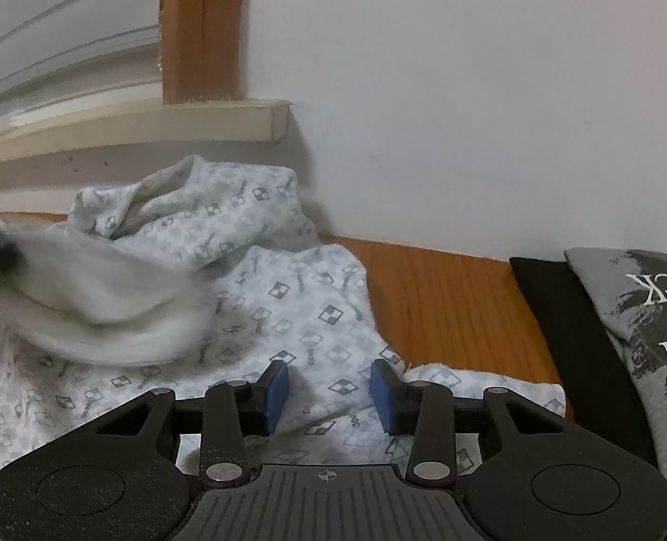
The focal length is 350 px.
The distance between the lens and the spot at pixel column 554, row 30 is 18.8 cm.
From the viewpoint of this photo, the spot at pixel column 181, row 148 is 27.9 cm away.
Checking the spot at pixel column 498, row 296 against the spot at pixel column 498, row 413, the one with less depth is the spot at pixel column 498, row 413.
